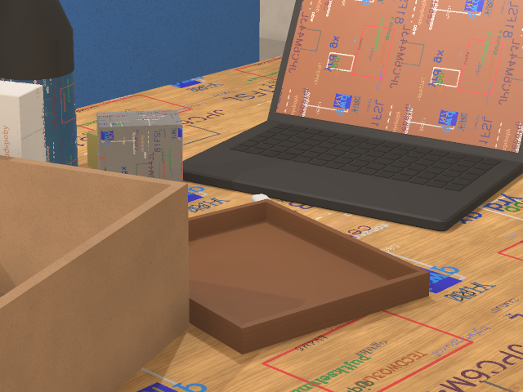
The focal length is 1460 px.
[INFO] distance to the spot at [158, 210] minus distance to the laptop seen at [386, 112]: -52 cm.
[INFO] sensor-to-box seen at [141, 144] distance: 140 cm.
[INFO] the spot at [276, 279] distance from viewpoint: 123 cm.
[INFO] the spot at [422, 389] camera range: 105 cm.
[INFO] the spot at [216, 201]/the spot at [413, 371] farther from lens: The spot at [216, 201].
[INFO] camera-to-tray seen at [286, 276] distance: 124 cm.
